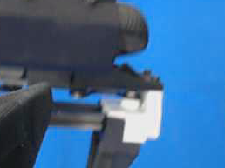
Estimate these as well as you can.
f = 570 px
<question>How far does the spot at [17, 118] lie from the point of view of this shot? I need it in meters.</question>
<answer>0.129 meters</answer>
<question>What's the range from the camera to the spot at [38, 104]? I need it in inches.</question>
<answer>5.7 inches</answer>
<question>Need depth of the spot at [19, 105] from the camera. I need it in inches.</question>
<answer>5.1 inches</answer>
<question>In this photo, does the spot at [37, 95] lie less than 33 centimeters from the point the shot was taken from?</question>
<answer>Yep</answer>
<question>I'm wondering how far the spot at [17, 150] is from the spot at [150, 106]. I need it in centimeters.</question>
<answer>16.2 centimeters</answer>
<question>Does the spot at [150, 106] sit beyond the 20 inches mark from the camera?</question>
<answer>Nope</answer>
